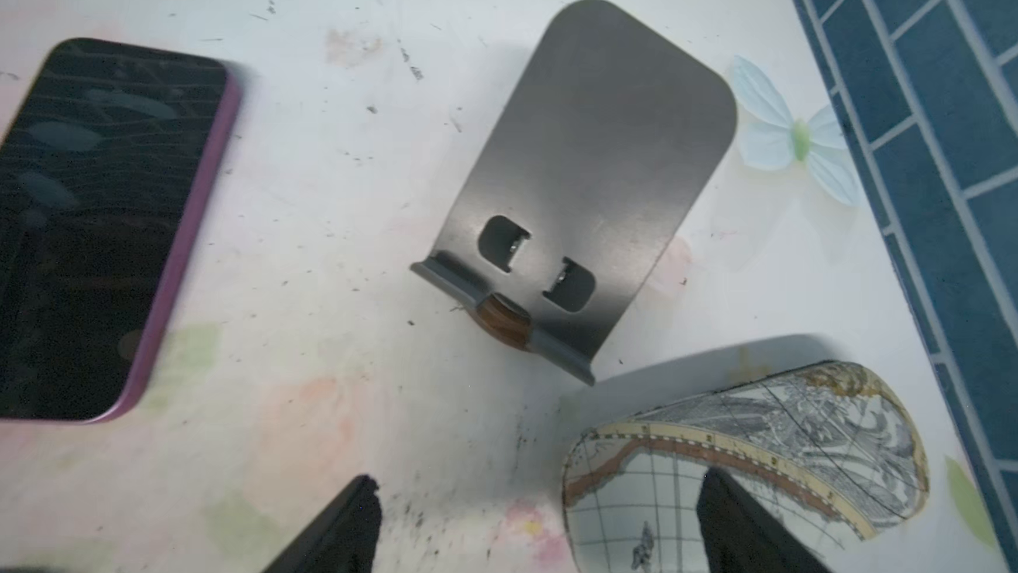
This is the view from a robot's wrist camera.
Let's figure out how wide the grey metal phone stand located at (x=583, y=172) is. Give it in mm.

Close to 68 mm.

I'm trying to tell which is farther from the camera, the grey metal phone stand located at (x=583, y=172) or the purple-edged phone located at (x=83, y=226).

Looks like the purple-edged phone.

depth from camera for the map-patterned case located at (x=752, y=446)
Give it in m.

Estimated at 0.150 m.

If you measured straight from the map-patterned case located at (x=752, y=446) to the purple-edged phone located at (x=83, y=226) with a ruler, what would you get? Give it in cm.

Looks like 26.7 cm.

